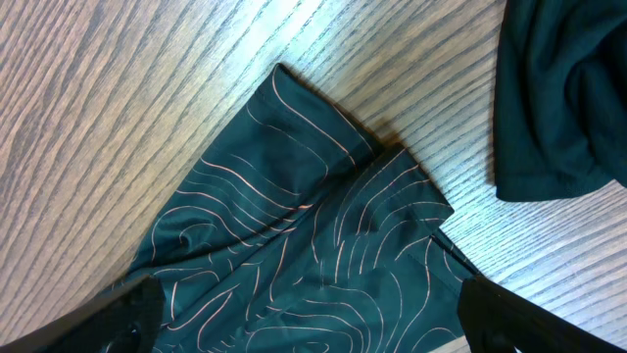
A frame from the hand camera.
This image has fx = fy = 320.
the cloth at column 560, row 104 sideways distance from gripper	Right by 0.12 metres
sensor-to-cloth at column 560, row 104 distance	0.15 metres
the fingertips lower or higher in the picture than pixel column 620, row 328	Higher
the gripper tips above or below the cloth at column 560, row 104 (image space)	Below
